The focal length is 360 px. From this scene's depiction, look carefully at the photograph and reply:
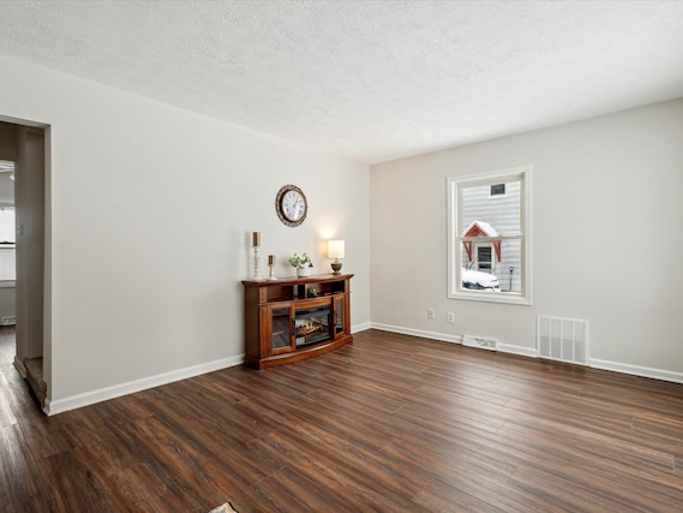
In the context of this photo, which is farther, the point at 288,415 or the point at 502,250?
the point at 502,250

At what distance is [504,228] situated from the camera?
4593mm

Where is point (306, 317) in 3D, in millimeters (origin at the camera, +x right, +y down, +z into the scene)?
(-423, 733, 4262)

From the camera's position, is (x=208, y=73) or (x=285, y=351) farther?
(x=285, y=351)

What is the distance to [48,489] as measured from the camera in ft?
5.93

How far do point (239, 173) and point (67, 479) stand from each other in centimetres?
300

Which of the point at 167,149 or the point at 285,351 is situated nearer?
the point at 167,149

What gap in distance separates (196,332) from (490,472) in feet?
9.18

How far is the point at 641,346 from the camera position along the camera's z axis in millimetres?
3653

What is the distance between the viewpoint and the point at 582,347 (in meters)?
3.96

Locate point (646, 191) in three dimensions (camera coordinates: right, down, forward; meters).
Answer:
(2.96, -0.63, 3.63)

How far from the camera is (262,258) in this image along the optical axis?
4.23m

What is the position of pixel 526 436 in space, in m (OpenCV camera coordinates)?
(1.22, 1.19, 2.42)

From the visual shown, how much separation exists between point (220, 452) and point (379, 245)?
4.01m

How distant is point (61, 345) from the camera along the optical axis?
271 cm

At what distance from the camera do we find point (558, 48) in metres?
2.55

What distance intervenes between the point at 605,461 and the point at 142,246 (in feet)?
12.2

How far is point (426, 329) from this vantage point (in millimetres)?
5171

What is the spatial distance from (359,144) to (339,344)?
8.58 feet

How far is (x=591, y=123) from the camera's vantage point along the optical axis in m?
3.91

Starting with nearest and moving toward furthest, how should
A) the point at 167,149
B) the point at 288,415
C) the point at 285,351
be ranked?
the point at 288,415
the point at 167,149
the point at 285,351

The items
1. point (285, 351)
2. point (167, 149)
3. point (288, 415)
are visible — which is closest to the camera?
point (288, 415)

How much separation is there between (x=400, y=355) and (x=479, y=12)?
11.1 ft
